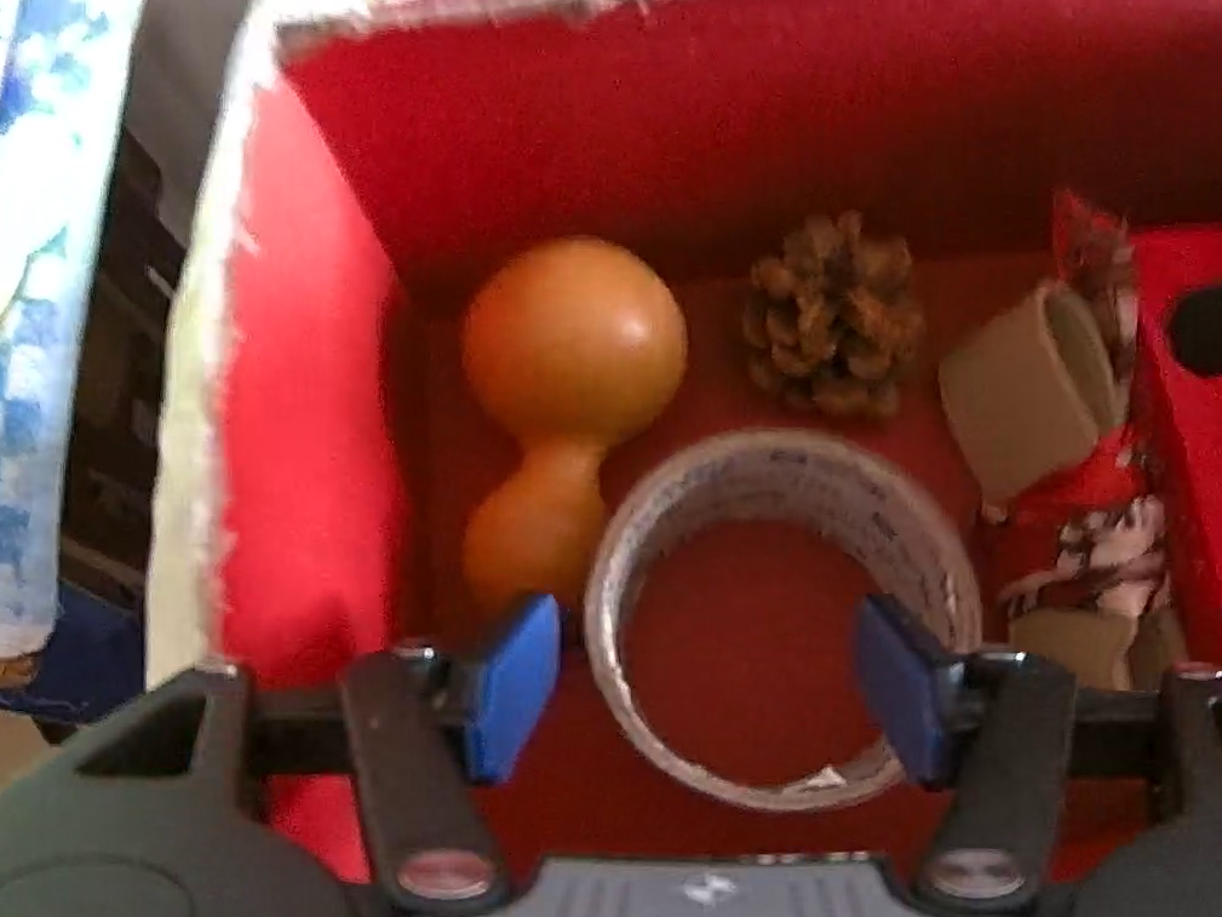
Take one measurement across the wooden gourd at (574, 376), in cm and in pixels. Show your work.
Physical size ≈ 8.7 cm
Opposite edges: (574, 239), (574, 606)
Size in pixels = 606 - 239 = 367 px
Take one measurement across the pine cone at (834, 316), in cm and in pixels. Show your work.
Physical size ≈ 5.2 cm
Opposite edges: (818, 411), (853, 212)
Size in pixels = sqrt((853 - 818)^2 + (411 - 212)^2) = 202 px
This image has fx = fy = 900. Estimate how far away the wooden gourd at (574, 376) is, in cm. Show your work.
Distance from the camera = focal length * physical size / size in pixels = 900 * 8.7 / 367 = 21.3 cm
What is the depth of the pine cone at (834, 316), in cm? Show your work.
Distance from the camera = focal length * physical size / size in pixels = 900 * 5.2 / 202 = 23.2 cm
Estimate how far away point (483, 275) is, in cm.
23.3
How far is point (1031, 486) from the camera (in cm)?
21.2
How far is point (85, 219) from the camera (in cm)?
30.2
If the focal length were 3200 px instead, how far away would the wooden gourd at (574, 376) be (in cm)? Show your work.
Distance from the camera = focal length * physical size / size in pixels = 3200 * 8.7 / 367 = 75.9 cm
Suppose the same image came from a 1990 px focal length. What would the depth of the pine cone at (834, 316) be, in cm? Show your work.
Distance from the camera = focal length * physical size / size in pixels = 1990 * 5.2 / 202 = 51.2 cm
